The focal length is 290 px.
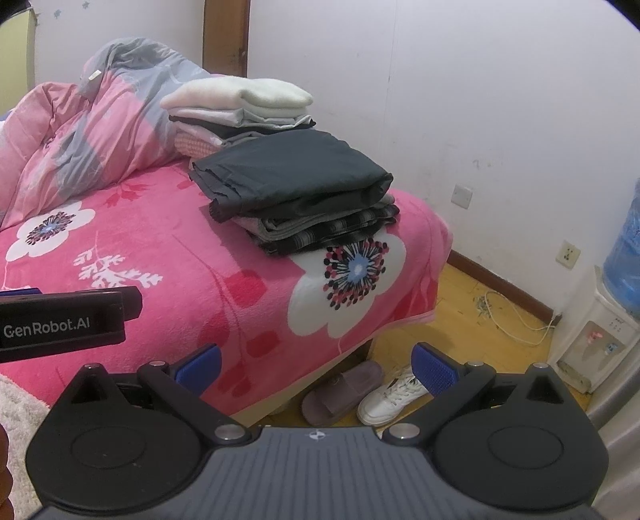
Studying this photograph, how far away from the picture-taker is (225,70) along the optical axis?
1.764 metres

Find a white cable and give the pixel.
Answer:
(516, 320)

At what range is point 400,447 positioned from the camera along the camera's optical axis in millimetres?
51

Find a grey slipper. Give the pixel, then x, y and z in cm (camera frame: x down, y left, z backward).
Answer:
(340, 392), at (28.4, -5.6, -68.4)

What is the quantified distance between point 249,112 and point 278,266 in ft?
0.954

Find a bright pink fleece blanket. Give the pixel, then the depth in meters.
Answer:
(224,280), 0.344 meters

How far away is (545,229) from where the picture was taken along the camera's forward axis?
0.858 metres

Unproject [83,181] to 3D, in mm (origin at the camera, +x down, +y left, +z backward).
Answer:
(-218, 546, -517)

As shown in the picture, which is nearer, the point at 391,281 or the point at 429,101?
the point at 391,281

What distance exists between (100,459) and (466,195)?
125.0cm

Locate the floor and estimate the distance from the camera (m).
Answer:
(459,312), 0.997 m

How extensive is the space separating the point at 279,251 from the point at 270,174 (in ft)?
0.314

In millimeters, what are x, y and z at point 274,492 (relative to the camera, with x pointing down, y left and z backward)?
(36, 7, -40)

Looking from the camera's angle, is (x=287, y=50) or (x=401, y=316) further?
(x=287, y=50)

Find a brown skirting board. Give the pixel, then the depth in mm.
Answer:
(502, 284), 1057 mm

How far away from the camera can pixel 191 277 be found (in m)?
0.337

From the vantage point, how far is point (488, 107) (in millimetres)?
834

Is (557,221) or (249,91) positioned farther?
(557,221)

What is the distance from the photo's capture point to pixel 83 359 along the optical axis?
236 millimetres

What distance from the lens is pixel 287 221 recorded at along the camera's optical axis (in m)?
0.362

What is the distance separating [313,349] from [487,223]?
94.6 cm

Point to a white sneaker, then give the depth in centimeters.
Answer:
(390, 400), 68.4 centimeters

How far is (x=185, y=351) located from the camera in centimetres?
30.3
